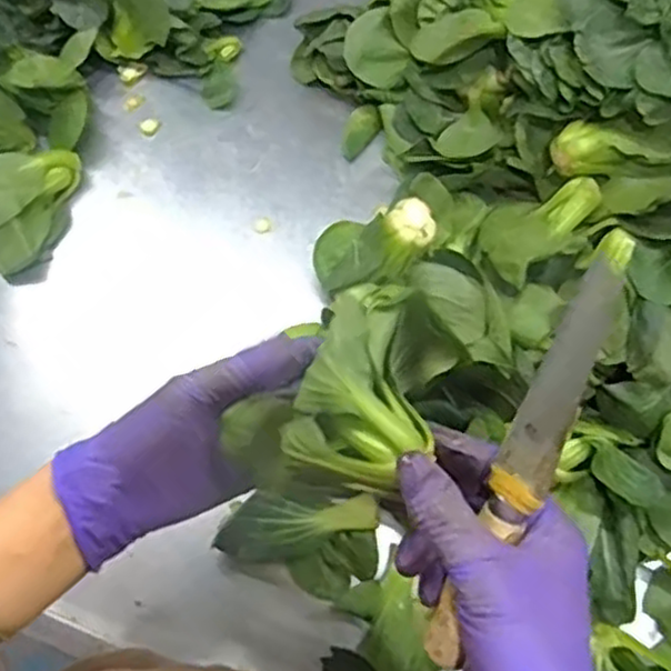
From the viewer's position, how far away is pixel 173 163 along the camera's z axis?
0.688m

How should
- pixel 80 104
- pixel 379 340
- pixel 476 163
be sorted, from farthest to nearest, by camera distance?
1. pixel 80 104
2. pixel 476 163
3. pixel 379 340

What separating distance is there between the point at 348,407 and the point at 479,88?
0.384 metres

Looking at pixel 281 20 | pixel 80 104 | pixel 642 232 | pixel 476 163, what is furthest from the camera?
pixel 281 20

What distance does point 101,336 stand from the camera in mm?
636

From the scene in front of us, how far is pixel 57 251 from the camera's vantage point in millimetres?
662

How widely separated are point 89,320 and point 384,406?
362mm

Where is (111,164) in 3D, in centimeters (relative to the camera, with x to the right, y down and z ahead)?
(-20.2, -15.4, 69.1)

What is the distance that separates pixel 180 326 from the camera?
25.45 inches

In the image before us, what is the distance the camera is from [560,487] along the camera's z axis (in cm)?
54.5

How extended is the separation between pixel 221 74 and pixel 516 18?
11.03 inches

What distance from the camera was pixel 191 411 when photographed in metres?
0.401

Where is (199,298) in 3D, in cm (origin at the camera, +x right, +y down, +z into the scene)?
(-11.5, -3.1, 65.1)

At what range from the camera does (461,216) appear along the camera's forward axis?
610 mm

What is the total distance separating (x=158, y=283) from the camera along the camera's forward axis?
0.652 metres

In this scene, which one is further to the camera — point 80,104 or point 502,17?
point 80,104

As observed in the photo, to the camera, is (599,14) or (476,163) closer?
(599,14)

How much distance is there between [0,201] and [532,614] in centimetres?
50.8

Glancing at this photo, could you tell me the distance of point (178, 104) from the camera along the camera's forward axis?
0.709 meters

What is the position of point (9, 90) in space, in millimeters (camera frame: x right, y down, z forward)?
(-278, -209, 649)

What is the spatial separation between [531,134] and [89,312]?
0.384 m

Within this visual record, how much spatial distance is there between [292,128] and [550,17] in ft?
0.830

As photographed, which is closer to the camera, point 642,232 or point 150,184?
point 642,232
